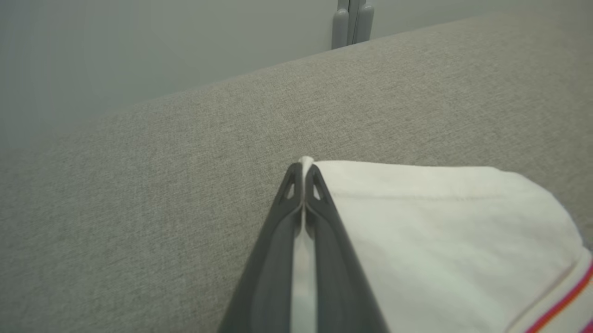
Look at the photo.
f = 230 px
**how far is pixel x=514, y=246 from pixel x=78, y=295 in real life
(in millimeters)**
230 mm

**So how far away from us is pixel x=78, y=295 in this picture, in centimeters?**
11.2 cm

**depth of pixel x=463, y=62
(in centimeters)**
19.8 cm

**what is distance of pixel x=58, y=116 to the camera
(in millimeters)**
496 mm

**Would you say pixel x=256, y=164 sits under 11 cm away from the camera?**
no

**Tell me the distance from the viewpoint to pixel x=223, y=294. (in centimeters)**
10.8 cm

